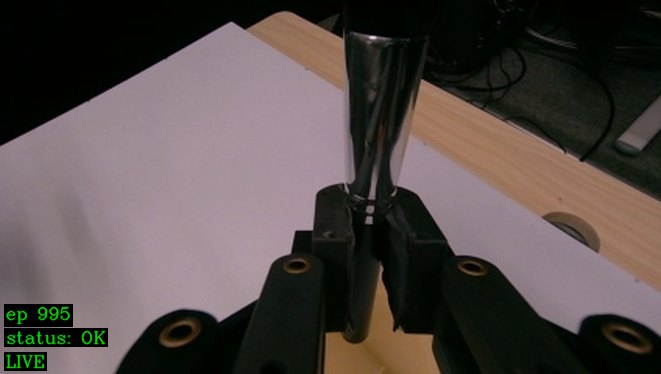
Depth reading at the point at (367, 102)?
2.8in.

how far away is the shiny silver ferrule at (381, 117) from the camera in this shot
Roughly 2.9in from the viewpoint.

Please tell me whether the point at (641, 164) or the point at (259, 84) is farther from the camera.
Looks like the point at (641, 164).

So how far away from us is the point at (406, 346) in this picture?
Roughly 9.4in.

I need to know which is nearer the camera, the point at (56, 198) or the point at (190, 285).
The point at (190, 285) is the nearer one.

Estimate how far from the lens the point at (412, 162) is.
The depth is 13.3in.

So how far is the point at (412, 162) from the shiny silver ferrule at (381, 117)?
My estimate is 10.7in.

